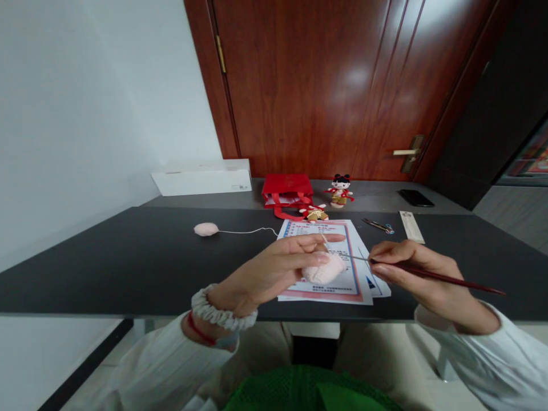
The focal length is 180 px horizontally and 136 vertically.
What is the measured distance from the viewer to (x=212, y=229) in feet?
1.70

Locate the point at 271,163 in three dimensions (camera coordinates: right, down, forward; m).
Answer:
(-0.006, -0.296, 0.959)

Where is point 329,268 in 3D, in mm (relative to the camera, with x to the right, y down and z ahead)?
(58, 87, 184)

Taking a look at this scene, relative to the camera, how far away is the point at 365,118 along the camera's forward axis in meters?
0.74

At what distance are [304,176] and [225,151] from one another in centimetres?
45.4

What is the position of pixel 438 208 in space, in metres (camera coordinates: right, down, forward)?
(0.609, 0.016, 0.578)

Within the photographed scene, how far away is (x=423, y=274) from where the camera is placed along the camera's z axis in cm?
14.5

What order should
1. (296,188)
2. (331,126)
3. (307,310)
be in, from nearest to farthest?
(307,310) → (296,188) → (331,126)

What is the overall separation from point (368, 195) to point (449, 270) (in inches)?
27.25

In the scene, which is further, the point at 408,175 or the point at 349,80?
the point at 408,175

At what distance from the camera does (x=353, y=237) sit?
46.3cm

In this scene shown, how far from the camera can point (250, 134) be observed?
2.886 feet

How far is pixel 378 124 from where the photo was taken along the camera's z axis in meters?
0.75

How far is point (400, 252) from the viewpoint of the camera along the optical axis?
0.15 metres

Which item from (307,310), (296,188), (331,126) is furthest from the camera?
(331,126)

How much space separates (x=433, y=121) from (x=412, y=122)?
92mm

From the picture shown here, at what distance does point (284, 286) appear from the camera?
0.21 meters

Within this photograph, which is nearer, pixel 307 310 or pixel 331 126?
pixel 307 310

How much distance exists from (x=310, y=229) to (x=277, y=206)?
171 millimetres

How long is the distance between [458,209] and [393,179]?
380 millimetres

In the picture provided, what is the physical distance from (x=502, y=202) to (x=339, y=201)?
2.055 ft

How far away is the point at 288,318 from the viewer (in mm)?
346
